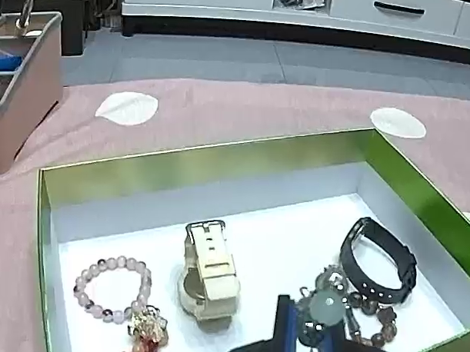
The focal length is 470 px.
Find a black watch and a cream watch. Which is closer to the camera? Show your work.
Black watch: at (367, 229), depth: about 38.2 cm
Cream watch: at (209, 288), depth: about 26.4 cm
Comparison: 26.4 < 38.2
Answer: cream watch
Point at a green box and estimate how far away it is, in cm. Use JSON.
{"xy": [136, 190], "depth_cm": 33.2}
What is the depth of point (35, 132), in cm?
43.4
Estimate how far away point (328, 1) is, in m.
1.844
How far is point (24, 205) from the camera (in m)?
0.354
